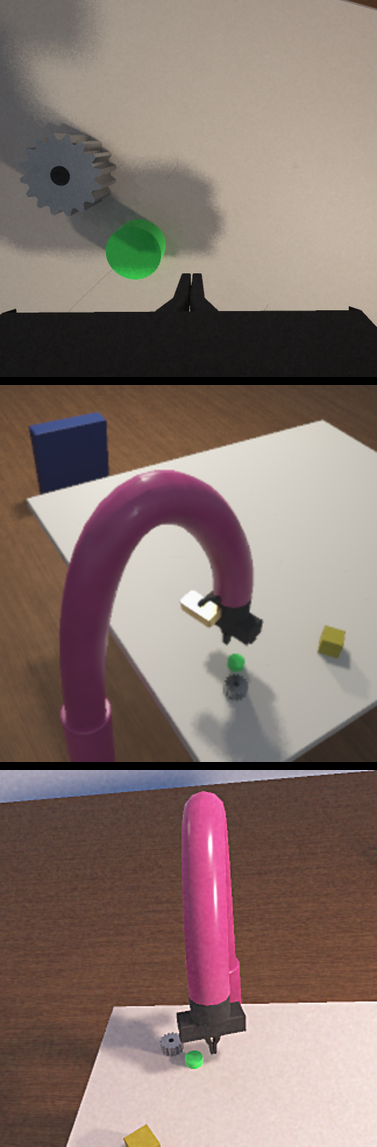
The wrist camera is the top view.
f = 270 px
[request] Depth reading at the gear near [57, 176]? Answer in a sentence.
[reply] The distance from the camera to the gear near [57, 176] is 0.164 metres.
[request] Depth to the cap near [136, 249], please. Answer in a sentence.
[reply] Along the camera's viewing axis, the cap near [136, 249] is 0.170 metres out.
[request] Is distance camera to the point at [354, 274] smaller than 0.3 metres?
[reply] yep
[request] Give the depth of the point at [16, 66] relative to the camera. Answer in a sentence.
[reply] The range from the camera to the point at [16, 66] is 0.173 metres.
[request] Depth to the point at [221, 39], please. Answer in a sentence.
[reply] Looking through the camera, the point at [221, 39] is about 0.157 metres away.
